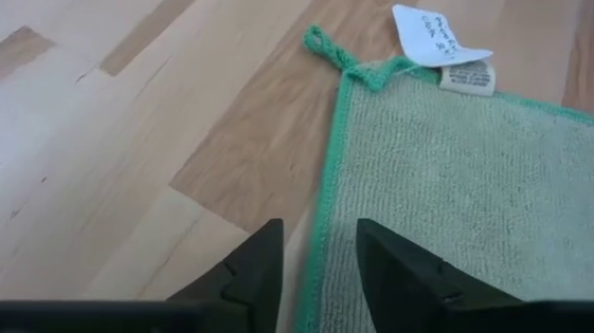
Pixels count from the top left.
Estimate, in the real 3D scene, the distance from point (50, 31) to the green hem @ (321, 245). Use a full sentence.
The segment joining point (50, 31) and the green hem @ (321, 245) has a length of 13.6 cm.
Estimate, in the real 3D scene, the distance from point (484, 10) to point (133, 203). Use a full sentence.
The segment joining point (484, 10) and point (133, 203) has a length of 20.5 cm.
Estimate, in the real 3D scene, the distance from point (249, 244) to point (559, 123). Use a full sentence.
The segment joining point (249, 244) and point (559, 123) has a length of 16.9 cm.
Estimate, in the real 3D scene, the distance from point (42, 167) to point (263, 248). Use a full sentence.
The segment joining point (42, 167) and point (263, 248) has a length of 8.6 cm.
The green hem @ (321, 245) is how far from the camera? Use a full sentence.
The depth of the green hem @ (321, 245) is 12.0 cm.
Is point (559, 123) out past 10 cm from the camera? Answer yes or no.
Yes
